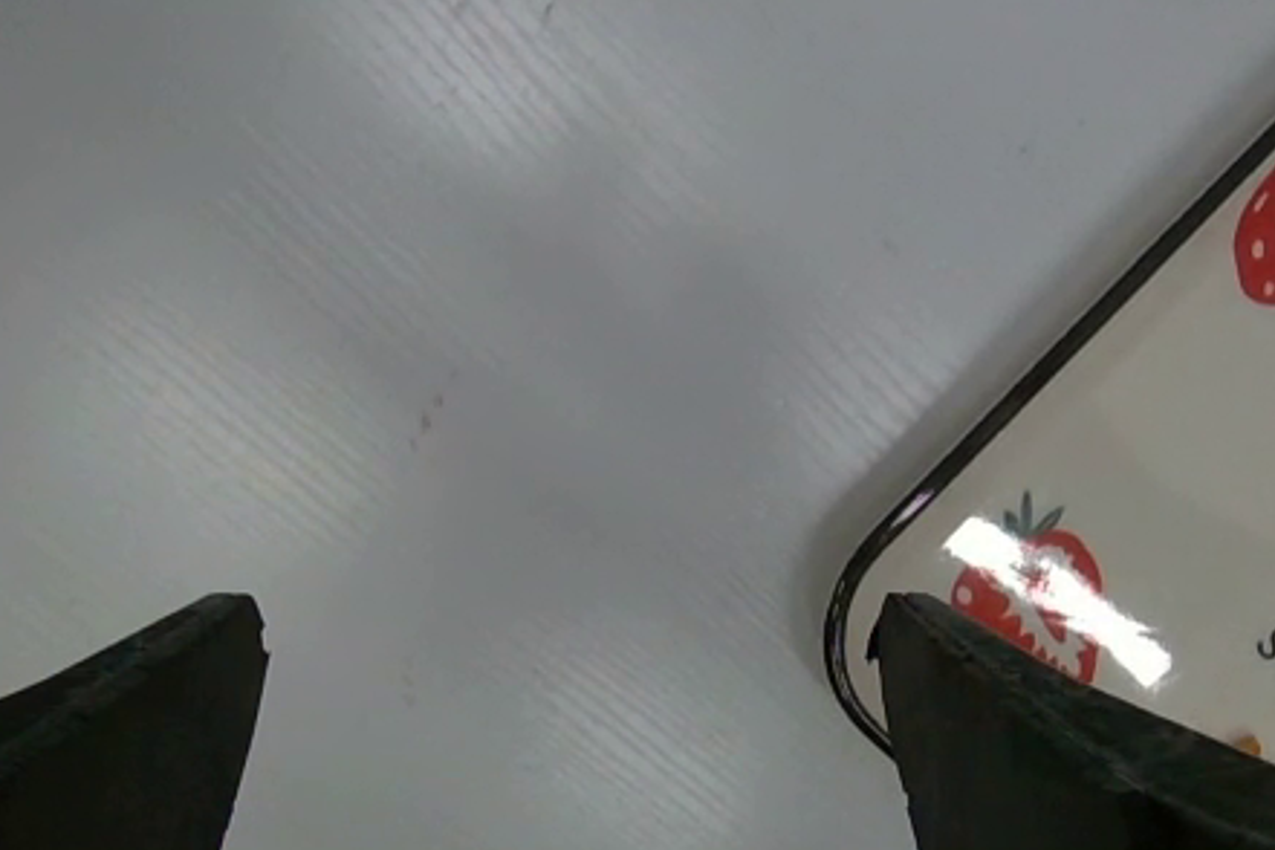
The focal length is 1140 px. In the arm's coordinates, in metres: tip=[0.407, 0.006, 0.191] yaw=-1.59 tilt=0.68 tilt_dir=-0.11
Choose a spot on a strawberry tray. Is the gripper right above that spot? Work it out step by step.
Strawberry tray: pixel (1244, 507)
Where the gripper would land: (552, 417)
Error right in the picture ≈ 0.205 m
Error up in the picture ≈ -0.031 m
Picture right, in the arm's axes = (cos(yaw), sin(yaw)) = (cos(-1.59), sin(-1.59)) = (-0.019, -1.000)
Picture up, in the arm's axes = (-sin(yaw), cos(yaw)) = (1.000, -0.019)
Move = error right × picture right + error up × picture up = 0.205 × (-0.019, -1.000) + (-0.031) × (1.000, -0.019) = (-0.035, -0.204) m
Target = tip + move = (0.407, 0.006) + (-0.035, -0.204) = (0.372, -0.198) m
Distance to move = √((-0.035)² + (-0.204)²) = 0.207 m
Lined up (within 0.02 m)? 0.207 ≥ 0.02, so no
